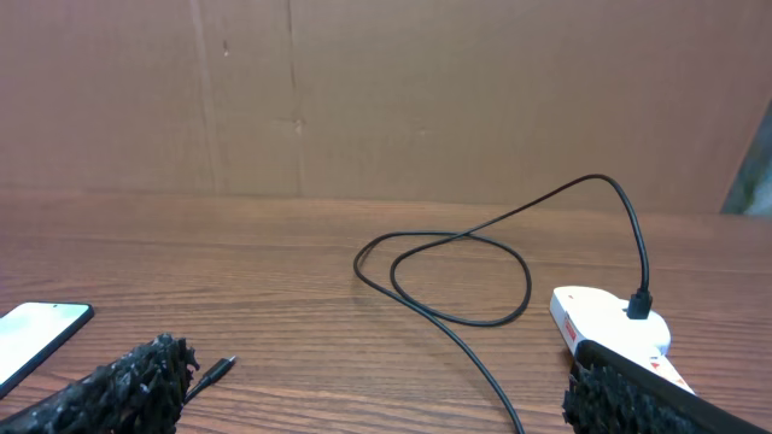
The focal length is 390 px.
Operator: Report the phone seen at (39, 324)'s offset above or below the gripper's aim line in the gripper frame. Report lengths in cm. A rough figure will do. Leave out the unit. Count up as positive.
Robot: -17
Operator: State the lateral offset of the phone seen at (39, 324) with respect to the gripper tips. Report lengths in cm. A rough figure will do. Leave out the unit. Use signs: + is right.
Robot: -32
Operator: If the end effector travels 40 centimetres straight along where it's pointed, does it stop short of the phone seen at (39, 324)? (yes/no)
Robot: no
